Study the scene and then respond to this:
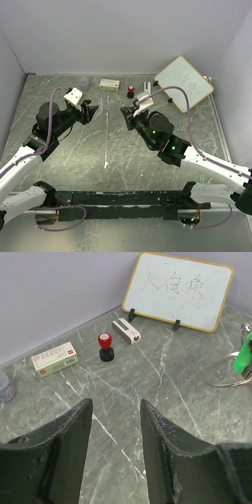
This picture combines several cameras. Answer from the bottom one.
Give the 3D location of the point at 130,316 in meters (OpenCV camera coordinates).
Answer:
(0.014, -0.193, 0.649)

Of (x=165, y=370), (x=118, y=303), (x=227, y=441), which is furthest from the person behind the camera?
(x=118, y=303)

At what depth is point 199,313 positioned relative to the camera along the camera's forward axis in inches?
24.28

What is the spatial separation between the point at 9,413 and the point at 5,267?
332 millimetres

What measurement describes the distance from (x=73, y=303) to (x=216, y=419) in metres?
0.51

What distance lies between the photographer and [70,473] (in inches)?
3.61

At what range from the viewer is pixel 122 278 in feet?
2.25

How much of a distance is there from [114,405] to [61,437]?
0.41 metres

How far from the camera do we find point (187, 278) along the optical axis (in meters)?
0.63

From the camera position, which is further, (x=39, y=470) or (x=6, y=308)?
(x=6, y=308)

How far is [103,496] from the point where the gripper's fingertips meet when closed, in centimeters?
30.0

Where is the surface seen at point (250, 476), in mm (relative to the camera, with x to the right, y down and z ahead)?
(19, 15, 31)

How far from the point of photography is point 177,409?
0.48 m

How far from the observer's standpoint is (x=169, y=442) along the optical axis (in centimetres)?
7.4

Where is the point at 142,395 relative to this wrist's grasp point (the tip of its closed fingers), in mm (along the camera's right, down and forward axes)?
(40, 22, 353)

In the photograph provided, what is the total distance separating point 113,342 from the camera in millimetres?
616

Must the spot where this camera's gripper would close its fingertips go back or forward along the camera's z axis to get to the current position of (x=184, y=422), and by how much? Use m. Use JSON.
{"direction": "forward", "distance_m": 0.307}

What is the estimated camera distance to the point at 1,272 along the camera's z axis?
1.496 feet

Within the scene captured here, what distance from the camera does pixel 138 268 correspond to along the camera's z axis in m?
0.67

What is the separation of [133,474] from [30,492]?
36.8 cm

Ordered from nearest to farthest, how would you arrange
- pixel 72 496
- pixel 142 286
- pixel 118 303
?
pixel 72 496 → pixel 142 286 → pixel 118 303

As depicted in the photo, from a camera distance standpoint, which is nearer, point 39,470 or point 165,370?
point 39,470

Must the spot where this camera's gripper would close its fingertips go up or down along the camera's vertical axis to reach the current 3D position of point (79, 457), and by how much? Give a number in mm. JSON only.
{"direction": "down", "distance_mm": 22}

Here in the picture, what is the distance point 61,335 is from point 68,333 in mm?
24

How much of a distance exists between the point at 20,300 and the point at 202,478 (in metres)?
0.60

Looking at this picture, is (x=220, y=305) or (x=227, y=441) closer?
(x=227, y=441)

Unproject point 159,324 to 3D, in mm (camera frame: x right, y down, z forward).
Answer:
(107, -171, 662)
